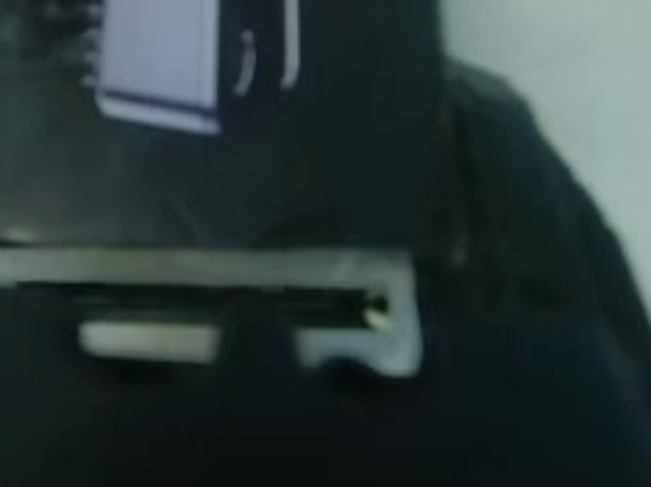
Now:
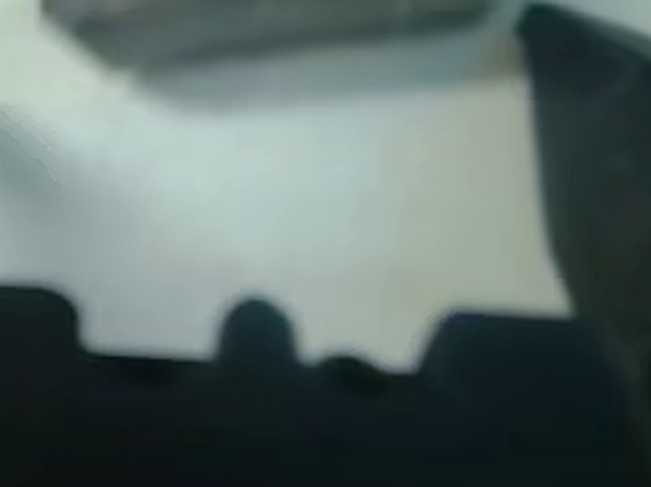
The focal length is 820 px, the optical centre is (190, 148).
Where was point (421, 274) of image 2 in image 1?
out of view
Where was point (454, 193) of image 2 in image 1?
out of view
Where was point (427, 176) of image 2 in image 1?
hidden
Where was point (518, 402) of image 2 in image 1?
on the gripper
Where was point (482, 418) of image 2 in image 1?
on the gripper
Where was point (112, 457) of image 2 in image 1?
on the gripper
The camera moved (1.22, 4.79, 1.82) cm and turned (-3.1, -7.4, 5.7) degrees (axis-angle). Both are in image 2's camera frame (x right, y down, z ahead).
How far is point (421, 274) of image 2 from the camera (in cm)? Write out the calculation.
In image 1: out of view, so can't triangulate
Estimated depth ~ 13.9 cm
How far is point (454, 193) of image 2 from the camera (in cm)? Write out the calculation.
In image 1: out of view, so can't triangulate
Estimated depth ~ 13.9 cm
